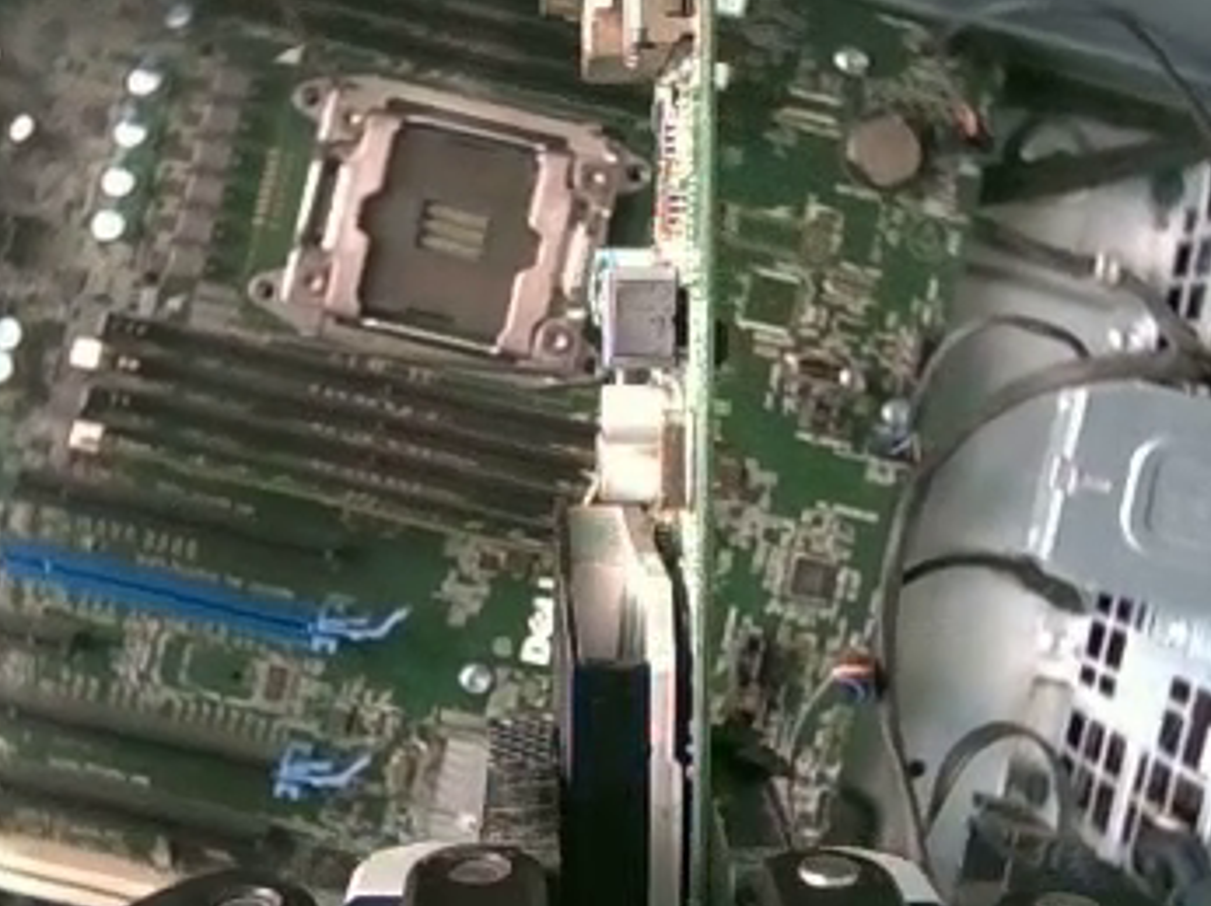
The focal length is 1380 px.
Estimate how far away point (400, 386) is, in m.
0.39
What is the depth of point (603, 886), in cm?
12.3
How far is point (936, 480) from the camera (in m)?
0.40
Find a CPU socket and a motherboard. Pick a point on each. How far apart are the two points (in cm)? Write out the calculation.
CPU socket: at (453, 208), depth ≈ 38.7 cm
Motherboard: at (281, 250), depth ≈ 38.7 cm
Difference in the image plane ≈ 5.0 cm
Depth difference = 38.7 − 38.7 = 0.0 cm
Distance = √(difference in the image plane² + depth difference²) = √(5.0² + 0.0²) = 5.0 cm
